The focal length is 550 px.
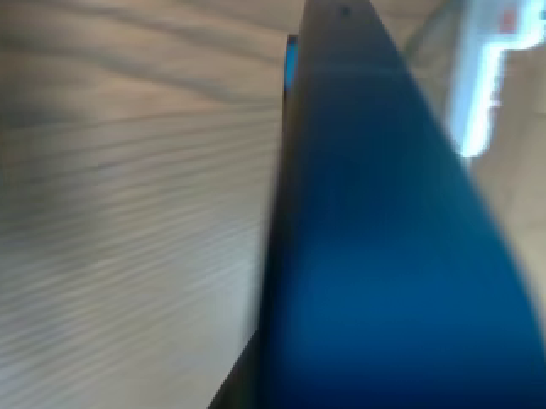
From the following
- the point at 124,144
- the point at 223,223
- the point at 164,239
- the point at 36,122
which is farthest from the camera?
the point at 223,223

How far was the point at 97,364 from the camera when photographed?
215 mm

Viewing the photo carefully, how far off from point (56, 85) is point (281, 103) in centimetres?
12.1

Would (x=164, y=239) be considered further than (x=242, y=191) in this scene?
No

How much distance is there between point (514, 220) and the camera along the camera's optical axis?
33.18 inches

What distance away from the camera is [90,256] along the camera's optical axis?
0.645 ft

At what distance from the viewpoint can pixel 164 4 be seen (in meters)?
0.19

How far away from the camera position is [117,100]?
186mm

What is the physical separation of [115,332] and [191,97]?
94 millimetres

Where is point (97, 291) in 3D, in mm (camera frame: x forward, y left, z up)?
(204, 62, -31)

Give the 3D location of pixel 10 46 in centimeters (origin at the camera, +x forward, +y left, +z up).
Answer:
(15.2, 7.1, 4.3)

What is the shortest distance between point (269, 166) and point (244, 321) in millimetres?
83

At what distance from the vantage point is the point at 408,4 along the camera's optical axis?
13.78 inches

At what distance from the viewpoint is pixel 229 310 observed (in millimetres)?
276

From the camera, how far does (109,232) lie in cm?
20.0

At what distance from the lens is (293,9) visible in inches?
9.86

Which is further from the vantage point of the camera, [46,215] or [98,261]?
[98,261]

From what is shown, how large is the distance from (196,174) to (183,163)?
0.01 metres

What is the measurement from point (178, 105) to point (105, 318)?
8.3cm

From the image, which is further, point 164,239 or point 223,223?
point 223,223

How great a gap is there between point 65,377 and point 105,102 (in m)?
0.10

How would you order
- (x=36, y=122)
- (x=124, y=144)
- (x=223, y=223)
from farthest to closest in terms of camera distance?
(x=223, y=223) > (x=124, y=144) > (x=36, y=122)

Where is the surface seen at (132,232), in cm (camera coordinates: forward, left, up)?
(20.9, 5.1, -1.0)
